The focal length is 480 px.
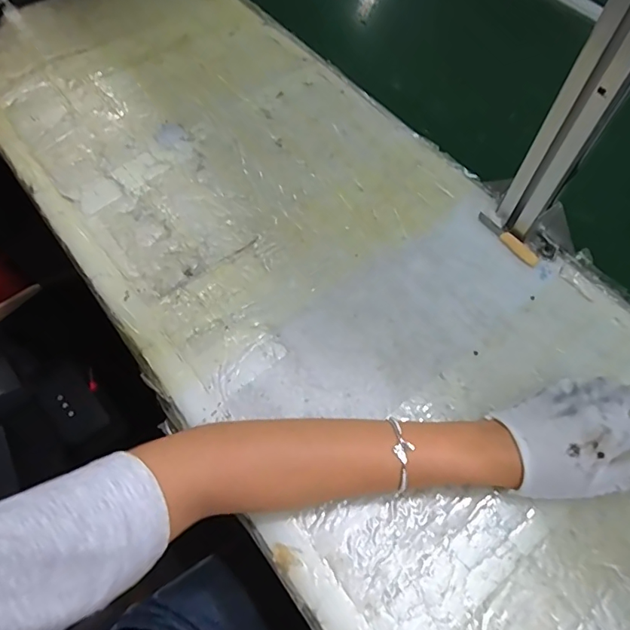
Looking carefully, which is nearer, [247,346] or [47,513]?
[47,513]

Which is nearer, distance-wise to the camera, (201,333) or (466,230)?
(201,333)

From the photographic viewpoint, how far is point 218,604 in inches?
20.13

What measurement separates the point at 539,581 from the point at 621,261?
1.125ft

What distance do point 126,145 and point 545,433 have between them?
1.801 feet

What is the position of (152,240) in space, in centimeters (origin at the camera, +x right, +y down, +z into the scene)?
(-17.5, -8.1, 51.9)

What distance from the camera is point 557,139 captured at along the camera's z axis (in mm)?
423

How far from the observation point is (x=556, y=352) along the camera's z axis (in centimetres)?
45.9

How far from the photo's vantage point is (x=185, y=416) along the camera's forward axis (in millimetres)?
426

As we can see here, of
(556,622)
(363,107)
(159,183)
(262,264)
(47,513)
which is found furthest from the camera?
(363,107)

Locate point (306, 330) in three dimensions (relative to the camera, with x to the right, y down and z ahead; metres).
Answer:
(-0.008, 0.015, 0.469)

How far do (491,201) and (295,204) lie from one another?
22.2 cm

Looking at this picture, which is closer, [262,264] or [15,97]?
[262,264]

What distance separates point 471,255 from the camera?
0.513 meters

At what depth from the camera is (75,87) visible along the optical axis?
646 mm

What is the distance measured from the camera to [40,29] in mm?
724

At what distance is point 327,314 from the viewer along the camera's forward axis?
0.477 metres

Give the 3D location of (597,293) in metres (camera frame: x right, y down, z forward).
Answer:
(0.286, -0.022, 0.487)

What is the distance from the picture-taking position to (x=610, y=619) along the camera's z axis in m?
0.357

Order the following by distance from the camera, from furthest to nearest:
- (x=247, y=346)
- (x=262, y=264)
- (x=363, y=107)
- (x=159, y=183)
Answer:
1. (x=363, y=107)
2. (x=159, y=183)
3. (x=262, y=264)
4. (x=247, y=346)

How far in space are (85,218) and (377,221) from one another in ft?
1.061

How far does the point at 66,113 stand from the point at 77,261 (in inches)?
9.82

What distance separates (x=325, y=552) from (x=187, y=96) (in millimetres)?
569
